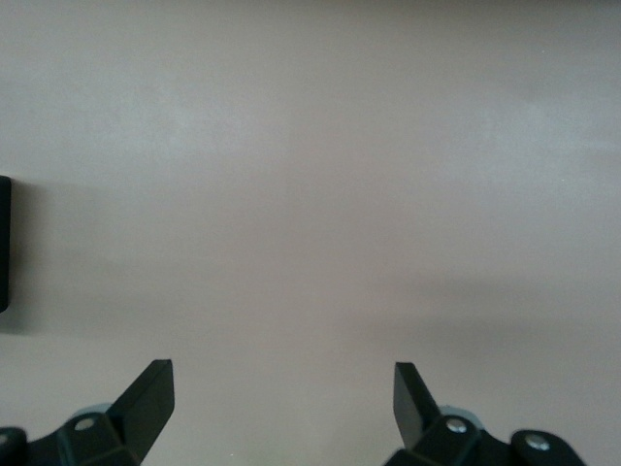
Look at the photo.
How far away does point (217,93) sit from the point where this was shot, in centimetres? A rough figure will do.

About 56 cm from the camera.

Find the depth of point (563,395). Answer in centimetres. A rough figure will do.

About 61 cm from the camera.

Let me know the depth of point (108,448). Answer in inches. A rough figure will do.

Estimated at 4 in.

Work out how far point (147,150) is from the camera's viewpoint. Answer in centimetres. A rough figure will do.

Maybe 58 cm.

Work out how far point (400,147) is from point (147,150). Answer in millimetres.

That's roughly 388 mm.

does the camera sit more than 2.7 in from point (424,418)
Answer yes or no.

Yes.

